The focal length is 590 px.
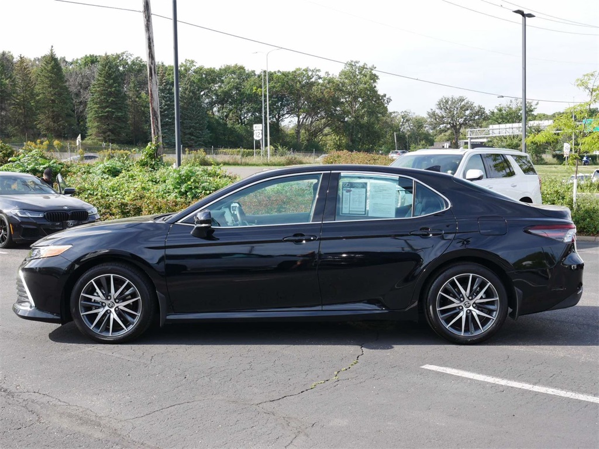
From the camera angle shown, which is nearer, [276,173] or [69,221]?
[276,173]

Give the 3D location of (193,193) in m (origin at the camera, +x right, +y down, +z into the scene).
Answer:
(-2.58, -0.76, 14.41)

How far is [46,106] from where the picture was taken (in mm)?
79375

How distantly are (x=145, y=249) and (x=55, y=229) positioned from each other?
6953 mm

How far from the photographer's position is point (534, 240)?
5.26m

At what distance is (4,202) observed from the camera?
11.6 m

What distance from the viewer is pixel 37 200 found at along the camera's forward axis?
11672 mm

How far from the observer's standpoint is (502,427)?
11.9ft

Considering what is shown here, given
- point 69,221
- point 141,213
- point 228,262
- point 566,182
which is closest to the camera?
point 228,262

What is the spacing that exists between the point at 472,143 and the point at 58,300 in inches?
2520

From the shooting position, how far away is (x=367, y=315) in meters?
5.20

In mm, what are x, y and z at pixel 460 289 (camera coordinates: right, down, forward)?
(1404, 570, 5188)

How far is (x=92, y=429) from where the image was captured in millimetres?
3602

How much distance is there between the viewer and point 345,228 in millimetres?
5184

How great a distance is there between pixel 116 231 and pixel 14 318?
6.38 feet

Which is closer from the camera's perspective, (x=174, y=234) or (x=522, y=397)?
(x=522, y=397)

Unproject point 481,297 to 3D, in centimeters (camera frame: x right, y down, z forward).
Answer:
(159, 64, 520)

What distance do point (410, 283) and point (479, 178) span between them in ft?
21.6

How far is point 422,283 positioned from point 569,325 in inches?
74.6

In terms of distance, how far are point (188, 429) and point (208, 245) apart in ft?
6.21

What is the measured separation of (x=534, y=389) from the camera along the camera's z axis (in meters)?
4.24

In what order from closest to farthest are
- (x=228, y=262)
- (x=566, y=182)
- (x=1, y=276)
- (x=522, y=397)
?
1. (x=522, y=397)
2. (x=228, y=262)
3. (x=1, y=276)
4. (x=566, y=182)

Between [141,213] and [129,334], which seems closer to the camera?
[129,334]
